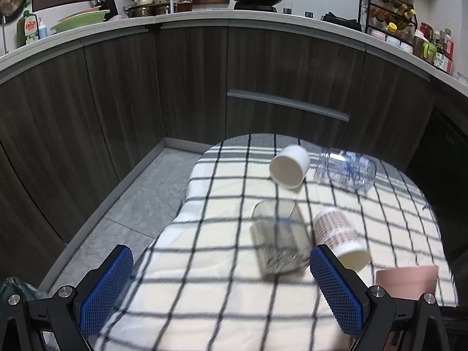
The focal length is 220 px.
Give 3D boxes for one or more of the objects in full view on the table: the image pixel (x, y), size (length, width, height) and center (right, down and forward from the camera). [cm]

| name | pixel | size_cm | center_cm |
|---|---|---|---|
| clear glass cup | [283, 244] | [9.8, 6.0, 5.8] | [6.0, 8.2, 28.2] |

